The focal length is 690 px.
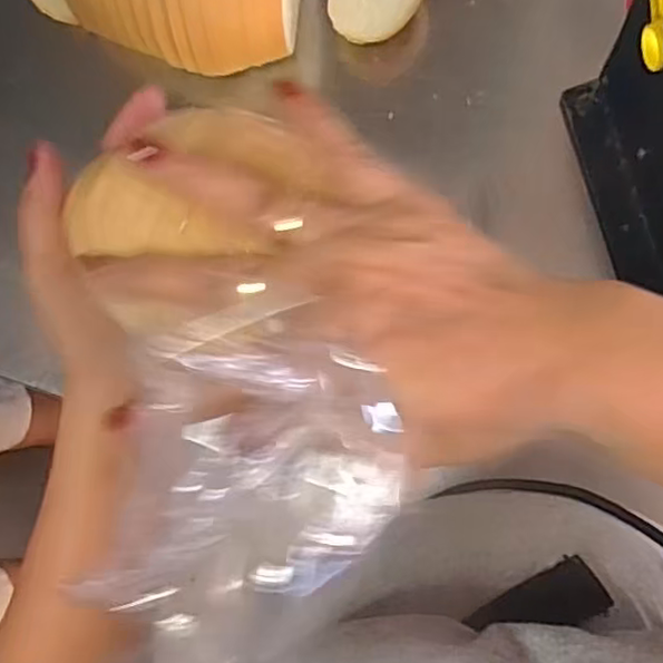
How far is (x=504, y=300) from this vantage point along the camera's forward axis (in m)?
0.211

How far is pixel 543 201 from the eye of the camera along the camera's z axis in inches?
19.62

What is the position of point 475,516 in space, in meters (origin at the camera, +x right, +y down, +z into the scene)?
(0.066, 0.084, 0.305)

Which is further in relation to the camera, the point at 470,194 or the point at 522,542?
the point at 470,194

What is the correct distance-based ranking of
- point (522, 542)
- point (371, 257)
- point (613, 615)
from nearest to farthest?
point (371, 257) < point (613, 615) < point (522, 542)

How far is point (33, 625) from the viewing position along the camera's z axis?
320 mm

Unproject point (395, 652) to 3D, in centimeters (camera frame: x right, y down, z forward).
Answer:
(2.0, 10.0, 20.7)

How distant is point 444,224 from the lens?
231 millimetres

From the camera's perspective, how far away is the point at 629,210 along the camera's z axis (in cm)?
48.0

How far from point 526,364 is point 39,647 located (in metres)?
0.259

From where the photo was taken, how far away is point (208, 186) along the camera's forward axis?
0.801 feet

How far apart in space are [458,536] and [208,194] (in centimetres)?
17.7

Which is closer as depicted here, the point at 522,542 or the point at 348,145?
the point at 348,145

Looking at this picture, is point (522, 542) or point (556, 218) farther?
point (556, 218)

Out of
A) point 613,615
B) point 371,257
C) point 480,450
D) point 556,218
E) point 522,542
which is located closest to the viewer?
point 480,450

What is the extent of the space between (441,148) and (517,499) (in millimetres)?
292

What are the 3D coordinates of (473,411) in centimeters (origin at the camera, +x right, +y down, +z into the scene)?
(4.2, 2.4, 19.9)

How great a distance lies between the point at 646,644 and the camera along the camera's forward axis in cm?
19.8

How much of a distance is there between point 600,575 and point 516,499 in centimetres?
5.9

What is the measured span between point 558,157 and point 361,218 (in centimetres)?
31.6

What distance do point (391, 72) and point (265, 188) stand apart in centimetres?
32.9

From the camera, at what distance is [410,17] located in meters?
0.510

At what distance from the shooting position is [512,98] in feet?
1.667
